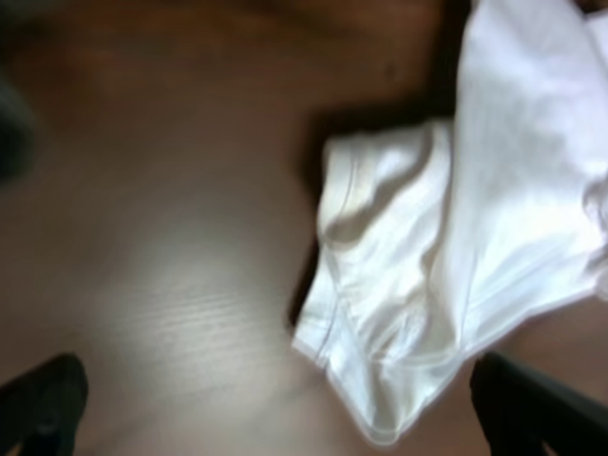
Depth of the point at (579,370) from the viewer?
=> It's roughly 35.1 centimetres from the lens.
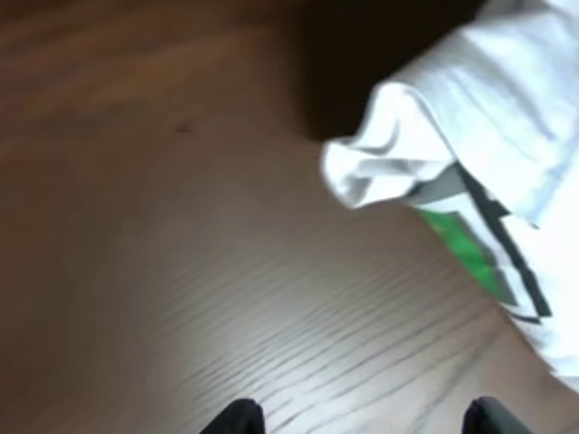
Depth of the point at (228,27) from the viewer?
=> It's roughly 24.0 centimetres from the lens.
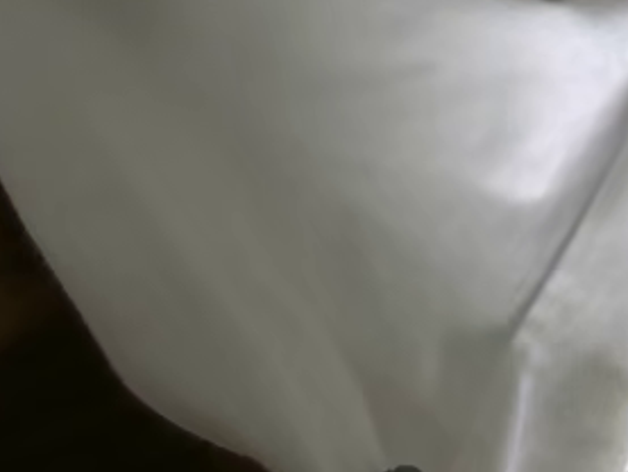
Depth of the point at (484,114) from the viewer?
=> It's roughly 16.8 centimetres from the lens.
